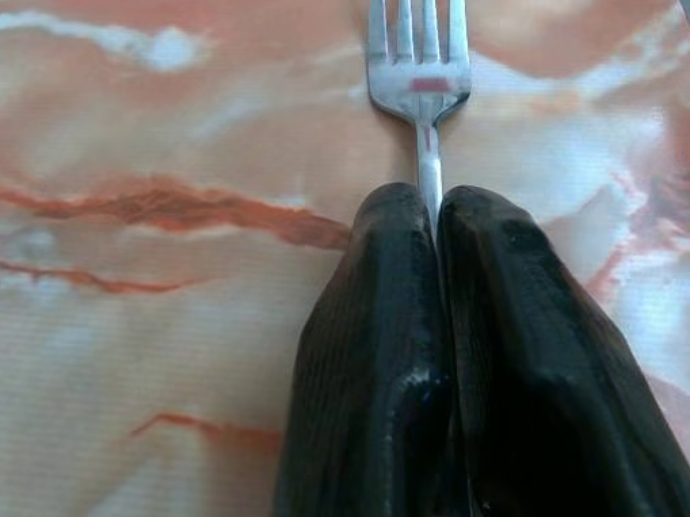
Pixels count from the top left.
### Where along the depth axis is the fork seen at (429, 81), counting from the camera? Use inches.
The distance from the camera to the fork seen at (429, 81) is 4.9 in.

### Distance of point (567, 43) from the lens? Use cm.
Looking through the camera, point (567, 43) is about 13.2 cm away.

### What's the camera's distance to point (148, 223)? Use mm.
The distance from the camera to point (148, 223) is 114 mm.

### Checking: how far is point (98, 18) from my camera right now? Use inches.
The camera is separated from point (98, 18) by 5.8 in.

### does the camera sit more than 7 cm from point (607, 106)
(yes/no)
Yes.

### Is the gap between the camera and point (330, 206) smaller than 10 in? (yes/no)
Yes.

